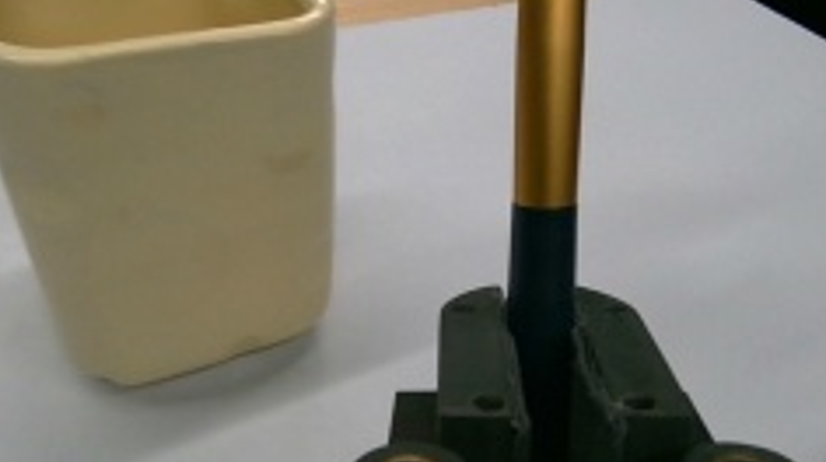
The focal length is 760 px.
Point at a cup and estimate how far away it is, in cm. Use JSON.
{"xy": [82, 15], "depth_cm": 21.7}
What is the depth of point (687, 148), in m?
0.374
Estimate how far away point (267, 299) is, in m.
0.224
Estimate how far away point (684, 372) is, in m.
0.262
